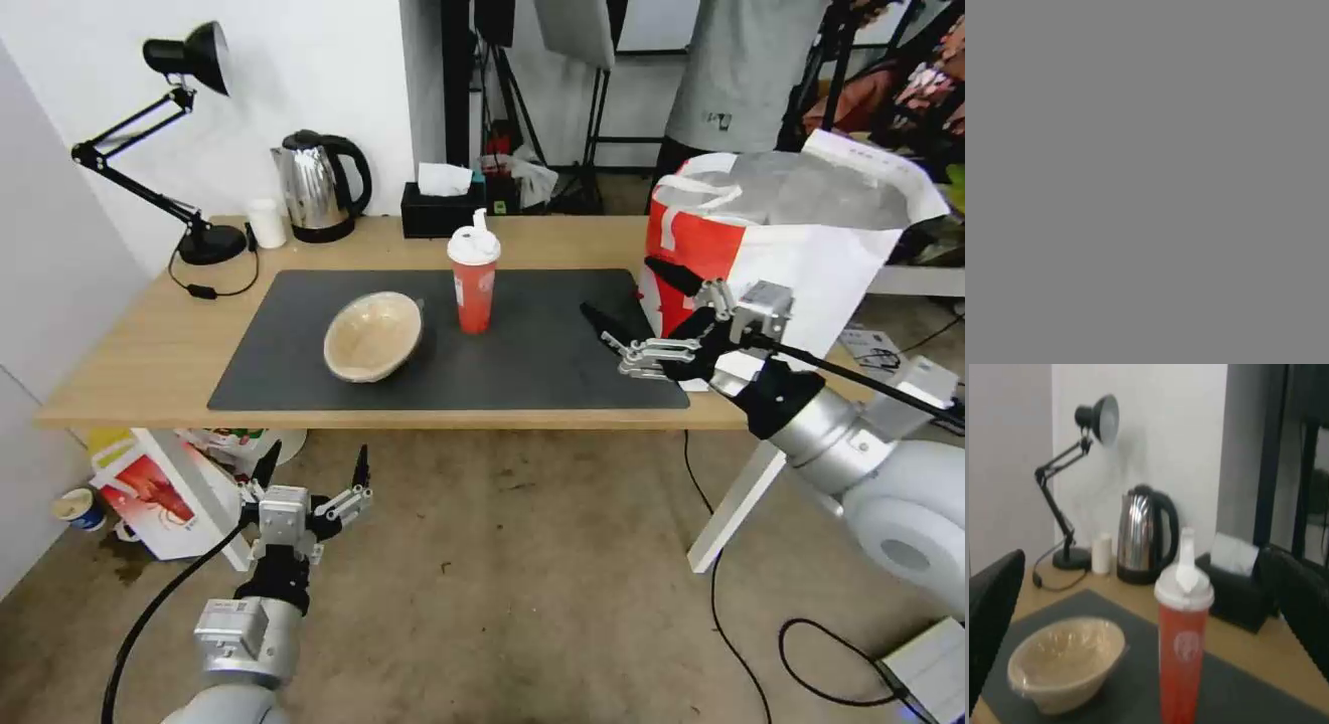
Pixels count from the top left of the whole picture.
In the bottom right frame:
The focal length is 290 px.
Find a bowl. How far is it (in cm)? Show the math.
Pixel: (1067, 662)
Edges: (1032, 701), (1098, 617)
Size in pixels = √((1098 − 1032)² + (701 − 617)²) = 107 px
Real size ≈ 19.1 cm
Depth = focal length × real size / size in pixels = 290 × 19.1 / 107 = 51.8 cm
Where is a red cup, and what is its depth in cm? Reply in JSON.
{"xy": [1184, 645], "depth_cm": 42.3}
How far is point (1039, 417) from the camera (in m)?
1.400
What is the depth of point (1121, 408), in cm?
110.2
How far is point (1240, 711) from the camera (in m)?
0.508
